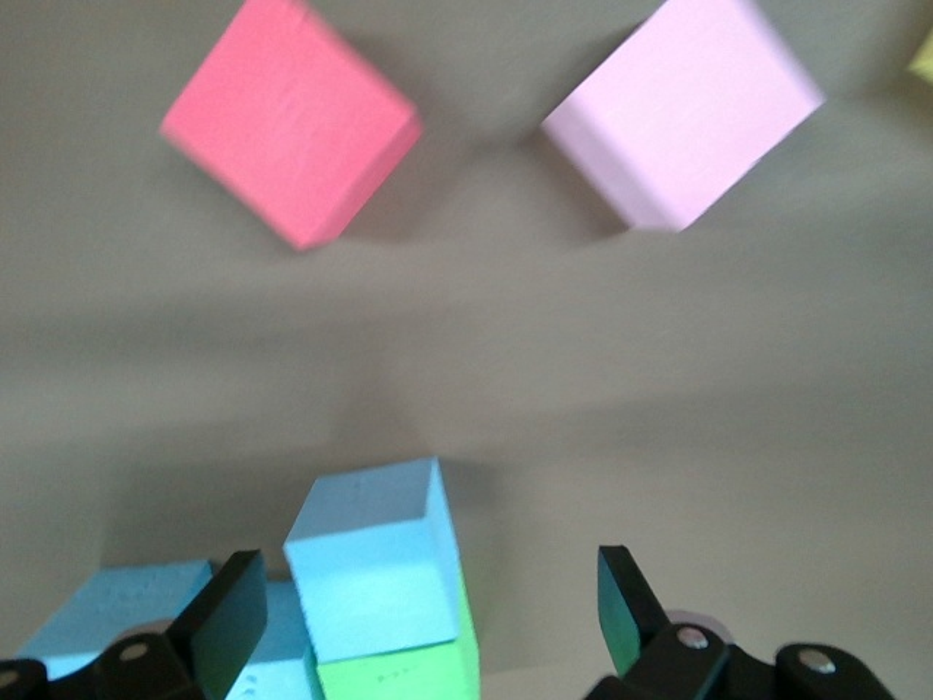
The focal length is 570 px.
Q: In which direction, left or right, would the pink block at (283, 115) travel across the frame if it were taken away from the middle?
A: left
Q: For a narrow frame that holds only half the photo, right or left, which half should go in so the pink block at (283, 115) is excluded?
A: right
